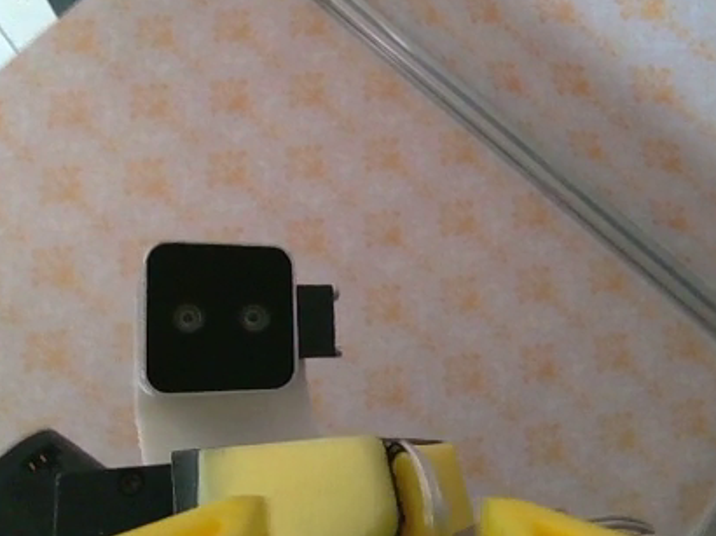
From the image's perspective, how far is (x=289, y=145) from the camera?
83.6cm

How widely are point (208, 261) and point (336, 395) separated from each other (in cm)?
59.9

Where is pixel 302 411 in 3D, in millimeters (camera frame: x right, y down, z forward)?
(-16, 42, 200)

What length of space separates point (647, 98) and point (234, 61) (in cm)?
48.4

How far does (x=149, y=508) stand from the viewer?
0.167 m

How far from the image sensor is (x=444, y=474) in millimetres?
124

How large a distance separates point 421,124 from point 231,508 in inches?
31.84

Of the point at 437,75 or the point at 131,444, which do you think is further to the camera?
the point at 437,75

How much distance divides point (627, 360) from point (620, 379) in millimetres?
26

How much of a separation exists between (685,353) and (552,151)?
0.298 meters

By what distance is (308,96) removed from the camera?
85.2 centimetres

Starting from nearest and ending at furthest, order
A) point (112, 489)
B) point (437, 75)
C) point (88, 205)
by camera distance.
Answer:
1. point (112, 489)
2. point (88, 205)
3. point (437, 75)

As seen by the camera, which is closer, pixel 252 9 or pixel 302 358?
pixel 302 358

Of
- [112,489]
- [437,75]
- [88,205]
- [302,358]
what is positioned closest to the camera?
[112,489]

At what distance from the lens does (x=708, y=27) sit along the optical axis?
0.547 m

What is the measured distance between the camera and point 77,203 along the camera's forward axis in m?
0.793

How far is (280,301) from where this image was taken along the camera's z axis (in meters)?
0.203

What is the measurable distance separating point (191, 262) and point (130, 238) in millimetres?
633

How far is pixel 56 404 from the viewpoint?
0.743 meters

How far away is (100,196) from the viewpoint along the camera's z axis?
798 mm

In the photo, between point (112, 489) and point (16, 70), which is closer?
point (112, 489)

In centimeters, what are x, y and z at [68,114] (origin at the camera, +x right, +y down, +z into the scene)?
(-34.2, -18.2, 81.5)

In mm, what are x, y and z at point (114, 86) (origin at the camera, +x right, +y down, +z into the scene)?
(-293, -219, 828)
